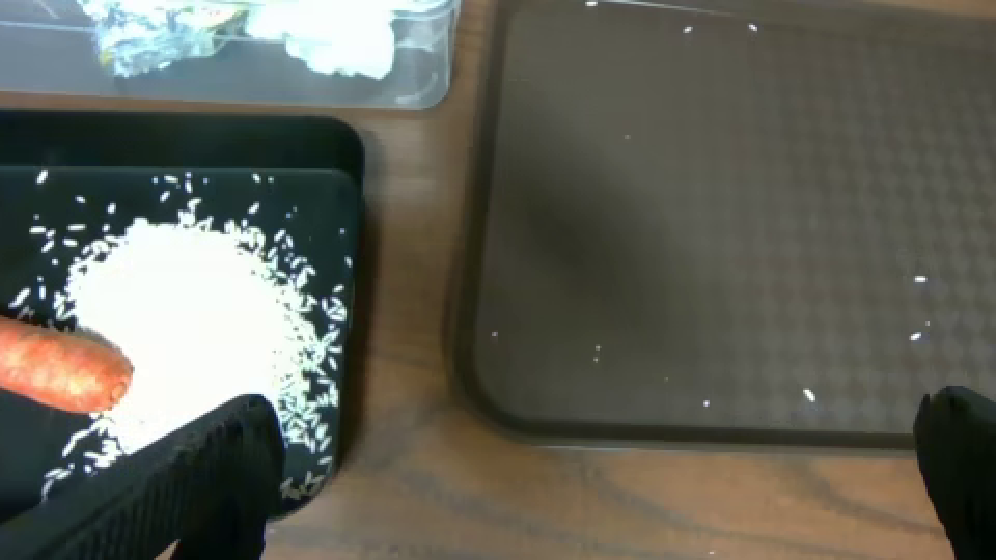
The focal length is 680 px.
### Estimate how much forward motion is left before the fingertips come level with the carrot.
About 155 mm.

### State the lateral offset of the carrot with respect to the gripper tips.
Left: 241 mm.

